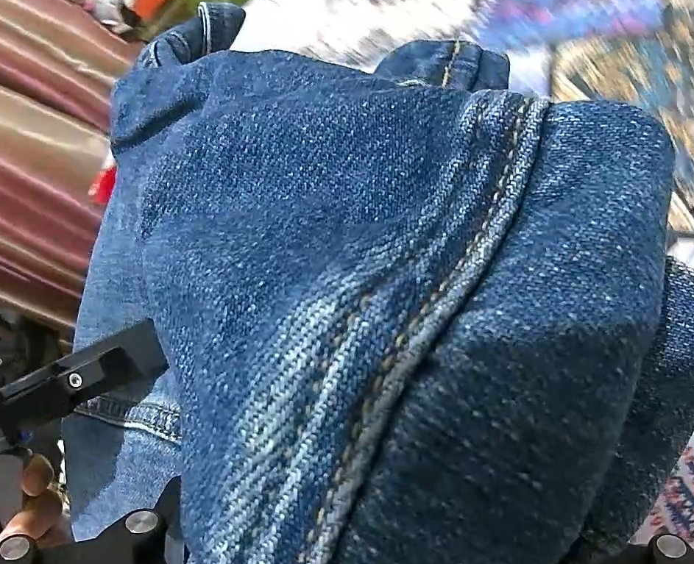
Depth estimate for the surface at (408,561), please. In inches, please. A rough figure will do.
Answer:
2 inches.
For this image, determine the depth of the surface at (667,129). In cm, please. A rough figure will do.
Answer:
18 centimetres.
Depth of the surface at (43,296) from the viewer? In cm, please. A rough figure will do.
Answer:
151 centimetres.
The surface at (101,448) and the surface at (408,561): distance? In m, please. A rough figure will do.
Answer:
0.15 metres.
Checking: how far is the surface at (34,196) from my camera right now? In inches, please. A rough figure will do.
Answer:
54 inches.
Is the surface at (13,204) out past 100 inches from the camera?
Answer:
Nope.
